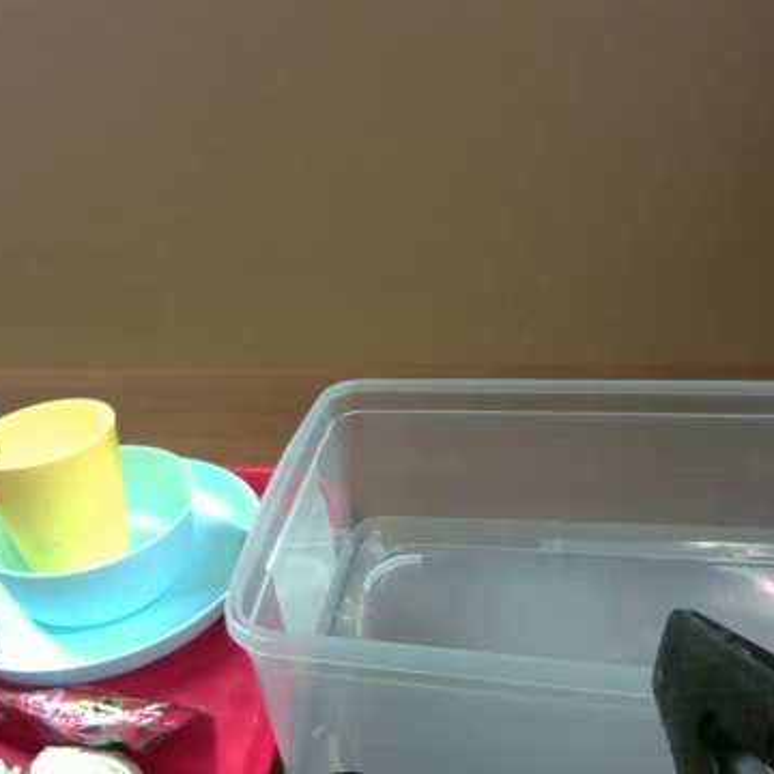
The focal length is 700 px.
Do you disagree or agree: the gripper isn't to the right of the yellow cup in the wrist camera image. disagree
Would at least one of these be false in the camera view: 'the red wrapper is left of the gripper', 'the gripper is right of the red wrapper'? no
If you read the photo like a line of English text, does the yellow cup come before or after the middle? before
